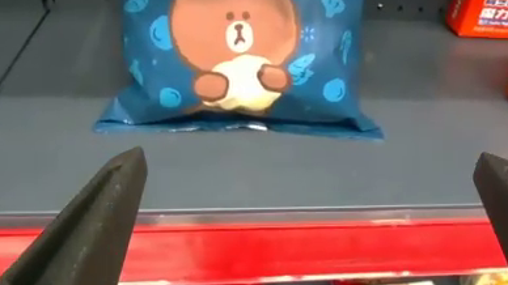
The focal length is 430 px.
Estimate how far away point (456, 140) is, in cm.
35.6
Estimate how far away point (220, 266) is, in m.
0.283
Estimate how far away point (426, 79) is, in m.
0.426
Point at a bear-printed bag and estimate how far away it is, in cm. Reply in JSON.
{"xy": [242, 7], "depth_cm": 27.5}
